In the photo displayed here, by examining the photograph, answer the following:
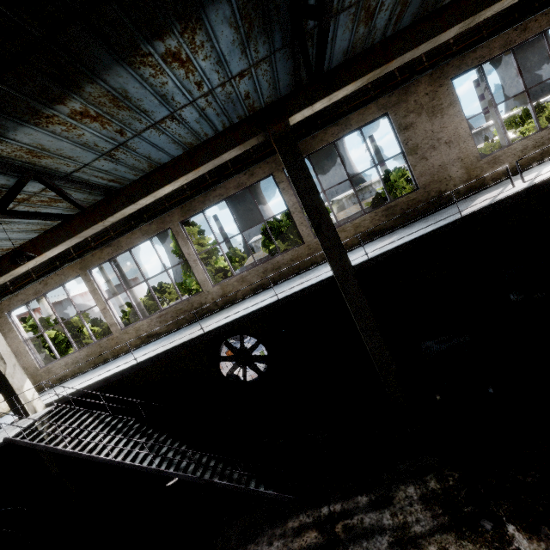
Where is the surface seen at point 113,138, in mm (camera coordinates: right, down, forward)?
(-4067, -3438, 6941)

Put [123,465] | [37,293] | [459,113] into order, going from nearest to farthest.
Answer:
1. [123,465]
2. [459,113]
3. [37,293]

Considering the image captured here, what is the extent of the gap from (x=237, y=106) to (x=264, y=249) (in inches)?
773

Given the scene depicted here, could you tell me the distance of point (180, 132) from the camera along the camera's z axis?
8055 millimetres

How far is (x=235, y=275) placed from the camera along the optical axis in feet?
32.9

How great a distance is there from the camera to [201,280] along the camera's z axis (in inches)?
397

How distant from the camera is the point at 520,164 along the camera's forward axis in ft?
28.2

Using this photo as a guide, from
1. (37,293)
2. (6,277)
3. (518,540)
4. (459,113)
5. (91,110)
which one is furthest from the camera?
(37,293)

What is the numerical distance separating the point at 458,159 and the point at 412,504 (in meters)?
9.31

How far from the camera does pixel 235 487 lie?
607 cm

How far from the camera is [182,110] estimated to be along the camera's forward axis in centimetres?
712

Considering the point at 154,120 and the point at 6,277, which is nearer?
the point at 154,120

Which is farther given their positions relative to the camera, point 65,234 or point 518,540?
point 65,234

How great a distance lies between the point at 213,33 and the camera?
5332 mm

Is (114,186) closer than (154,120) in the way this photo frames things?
No

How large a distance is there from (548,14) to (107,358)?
18.4 metres

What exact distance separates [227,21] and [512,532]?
9817 millimetres

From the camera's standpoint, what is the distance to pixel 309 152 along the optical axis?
9070 mm

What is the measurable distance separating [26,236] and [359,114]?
12253 millimetres

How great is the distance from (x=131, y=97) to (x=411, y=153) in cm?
799

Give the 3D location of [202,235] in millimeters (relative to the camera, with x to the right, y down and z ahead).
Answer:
(-7352, -4046, 27844)

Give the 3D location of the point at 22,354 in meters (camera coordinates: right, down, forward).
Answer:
(-10.31, 3.25, 11.24)

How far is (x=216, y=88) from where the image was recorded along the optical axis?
22.6ft
